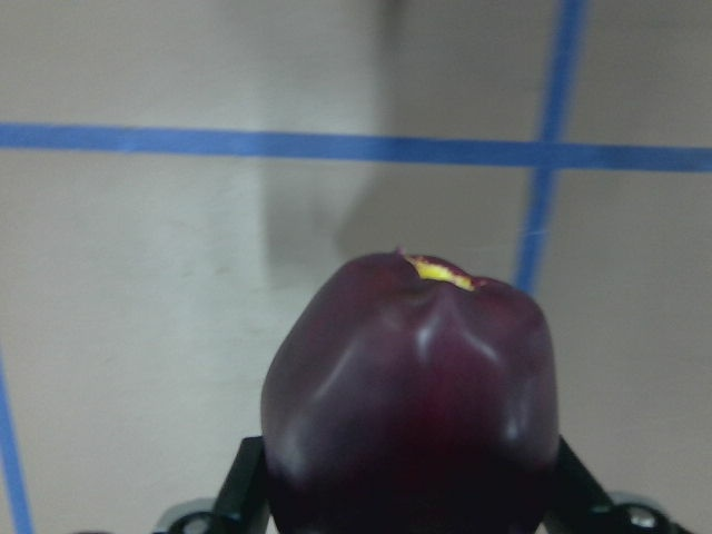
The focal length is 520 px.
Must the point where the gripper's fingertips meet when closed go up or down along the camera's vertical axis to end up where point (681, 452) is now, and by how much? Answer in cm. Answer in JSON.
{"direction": "down", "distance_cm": 3.5}

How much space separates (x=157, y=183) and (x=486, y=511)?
17.4 centimetres

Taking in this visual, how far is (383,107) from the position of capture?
206 mm

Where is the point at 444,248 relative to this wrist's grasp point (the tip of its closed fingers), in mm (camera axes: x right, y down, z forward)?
(25, -66, 65)

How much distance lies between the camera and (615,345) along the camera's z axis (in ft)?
0.79

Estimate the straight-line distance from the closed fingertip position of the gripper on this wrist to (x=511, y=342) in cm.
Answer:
7.9

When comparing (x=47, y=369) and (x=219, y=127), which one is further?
(x=47, y=369)

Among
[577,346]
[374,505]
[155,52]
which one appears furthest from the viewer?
[577,346]

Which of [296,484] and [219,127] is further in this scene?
[219,127]

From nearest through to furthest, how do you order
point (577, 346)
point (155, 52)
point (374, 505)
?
point (374, 505) → point (155, 52) → point (577, 346)

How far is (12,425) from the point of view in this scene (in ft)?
0.83

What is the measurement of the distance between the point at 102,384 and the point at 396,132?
0.18 metres

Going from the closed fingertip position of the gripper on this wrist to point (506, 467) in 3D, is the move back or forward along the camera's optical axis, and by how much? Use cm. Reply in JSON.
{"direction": "back", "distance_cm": 3.3}

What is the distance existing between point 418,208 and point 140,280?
0.415 ft

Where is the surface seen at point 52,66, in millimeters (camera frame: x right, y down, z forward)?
(-120, -79, 201)

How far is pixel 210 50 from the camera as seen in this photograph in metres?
0.20

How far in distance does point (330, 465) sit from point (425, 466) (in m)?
0.02

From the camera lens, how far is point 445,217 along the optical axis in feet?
0.72

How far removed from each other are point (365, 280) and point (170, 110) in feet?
0.41

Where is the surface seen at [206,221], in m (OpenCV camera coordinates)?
(-0.065, -0.020, 0.221)

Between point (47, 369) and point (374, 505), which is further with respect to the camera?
point (47, 369)

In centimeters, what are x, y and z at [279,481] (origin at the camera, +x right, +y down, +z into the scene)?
(-2.0, 5.5, 13.3)

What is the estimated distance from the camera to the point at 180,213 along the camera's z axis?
21.9 centimetres

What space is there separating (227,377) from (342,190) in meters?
0.10

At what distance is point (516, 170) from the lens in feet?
0.70

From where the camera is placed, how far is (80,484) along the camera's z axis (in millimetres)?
264

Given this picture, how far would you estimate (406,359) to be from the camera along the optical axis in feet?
0.40
